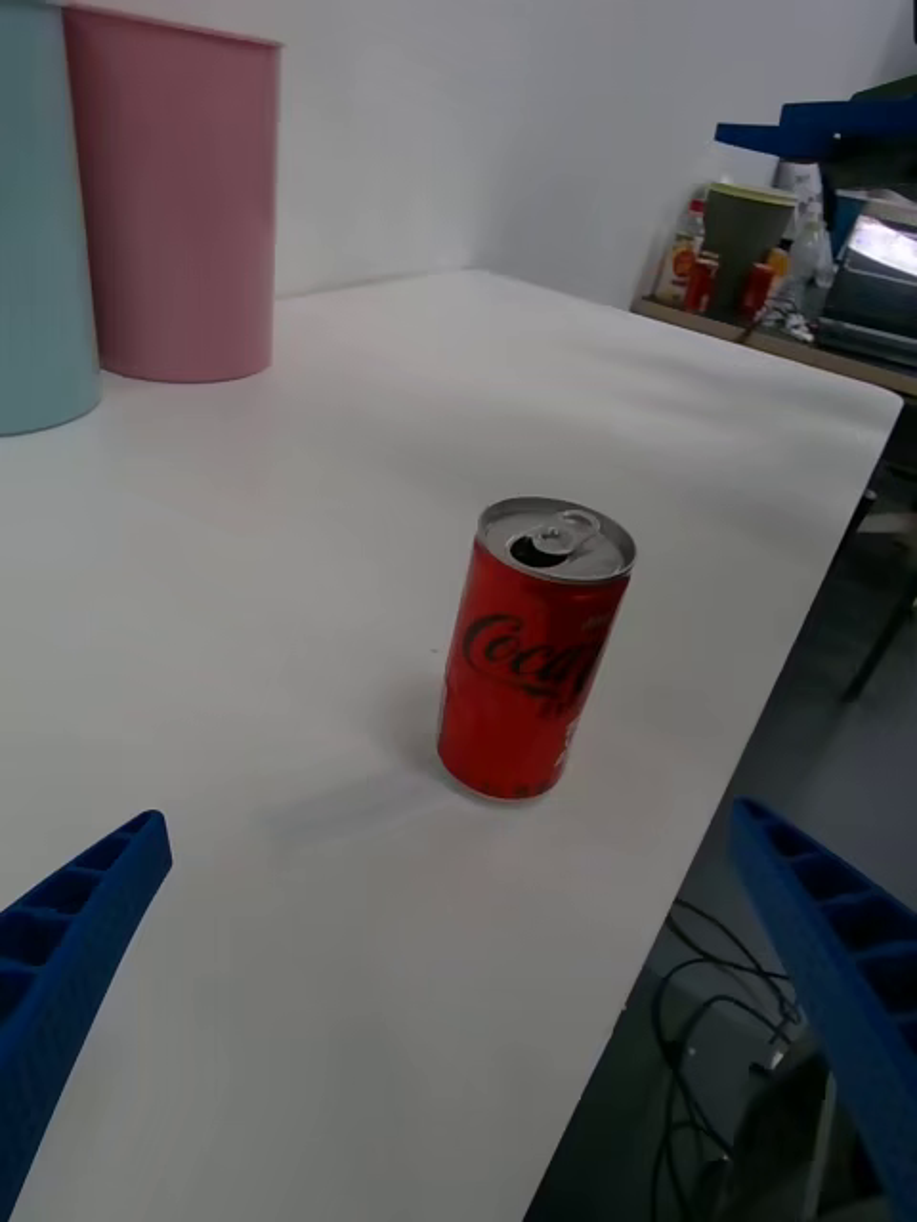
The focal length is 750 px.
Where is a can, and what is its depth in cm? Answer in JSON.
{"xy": [539, 600], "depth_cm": 22.5}
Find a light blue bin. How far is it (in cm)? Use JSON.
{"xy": [48, 363], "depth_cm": 46.0}
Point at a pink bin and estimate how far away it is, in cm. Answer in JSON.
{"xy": [176, 159], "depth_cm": 48.4}
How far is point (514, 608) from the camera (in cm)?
23.0
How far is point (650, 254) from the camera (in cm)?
159.2
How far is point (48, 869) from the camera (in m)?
0.230
